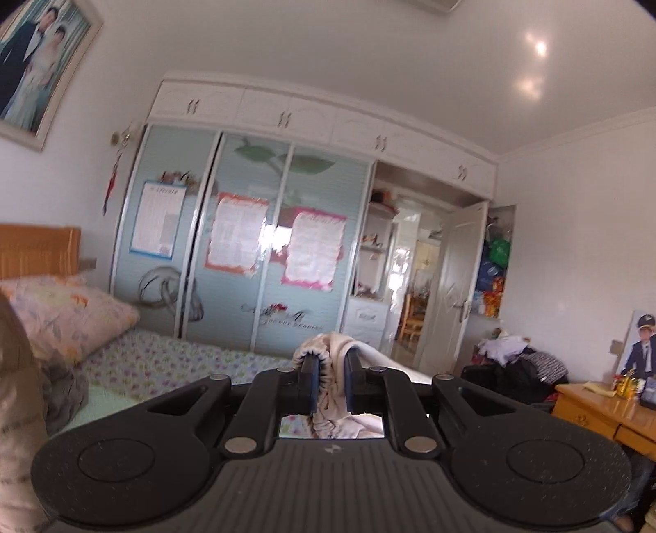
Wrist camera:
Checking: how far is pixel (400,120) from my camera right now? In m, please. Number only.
2.47
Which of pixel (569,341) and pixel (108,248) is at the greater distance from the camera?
pixel (108,248)
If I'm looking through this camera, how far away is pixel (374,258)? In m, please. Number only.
3.14
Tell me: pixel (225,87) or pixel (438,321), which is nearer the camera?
pixel (225,87)
